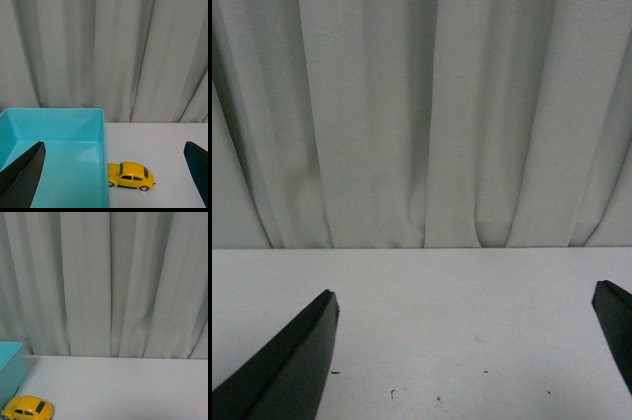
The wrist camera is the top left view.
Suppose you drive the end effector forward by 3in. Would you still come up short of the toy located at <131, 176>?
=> Yes
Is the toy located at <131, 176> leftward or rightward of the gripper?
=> right
